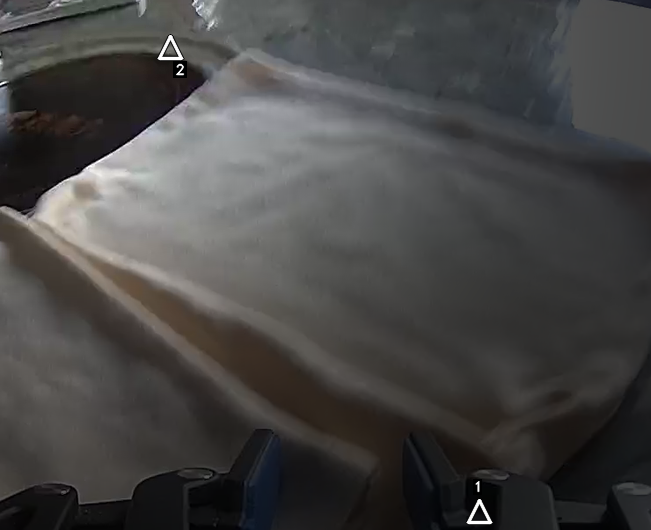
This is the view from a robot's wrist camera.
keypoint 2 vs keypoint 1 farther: keypoint 2
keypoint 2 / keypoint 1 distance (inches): 18.4
